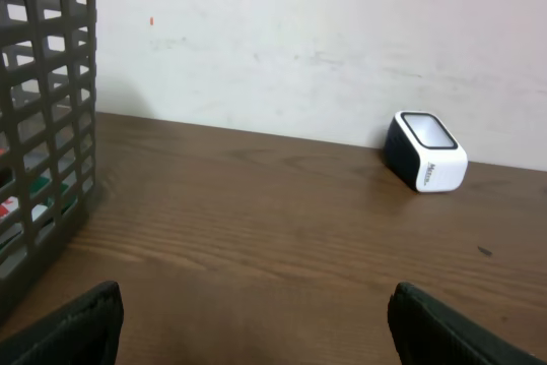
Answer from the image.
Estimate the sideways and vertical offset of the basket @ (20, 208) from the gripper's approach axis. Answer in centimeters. 16.2 cm to the left / 4.4 cm down.
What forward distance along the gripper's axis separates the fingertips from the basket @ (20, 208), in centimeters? About 12.5 cm.
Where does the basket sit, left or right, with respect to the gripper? Left.
